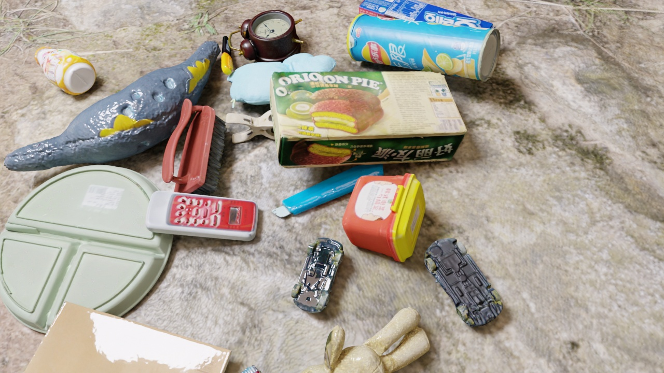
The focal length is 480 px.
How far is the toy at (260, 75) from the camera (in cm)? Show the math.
Opposite edges: (229, 89), (334, 67)
True span parallel to the image plane ~ 16.2 cm
Apparent span = sqrt((334 - 229)**2 + (89 - 67)**2) = 107 px
Distance = focal length * true span / apparent span = 480 * 16.2 / 107 = 72.7 cm
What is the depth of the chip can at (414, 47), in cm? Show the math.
Opposite edges: (346, 37), (498, 55)
True span parallel to the image plane ~ 22.0 cm
Apparent span = sqrt((498 - 346)**2 + (55 - 37)**2) = 153 px
Distance = focal length * true span / apparent span = 480 * 22.0 / 153 = 69.0 cm
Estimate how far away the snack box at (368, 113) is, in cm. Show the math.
Opposite edges: (271, 118), (461, 116)
True span parallel to the image plane ~ 24.8 cm
Apparent span = sqrt((461 - 271)**2 + (118 - 116)**2) = 190 px
Distance = focal length * true span / apparent span = 480 * 24.8 / 190 = 62.7 cm
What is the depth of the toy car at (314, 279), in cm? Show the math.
Opposite edges: (329, 238), (305, 310)
True span parallel to the image plane ~ 8.9 cm
Apparent span = sqrt((329 - 305)**2 + (310 - 238)**2) = 76 px
Distance = focal length * true span / apparent span = 480 * 8.9 / 76 = 56.2 cm
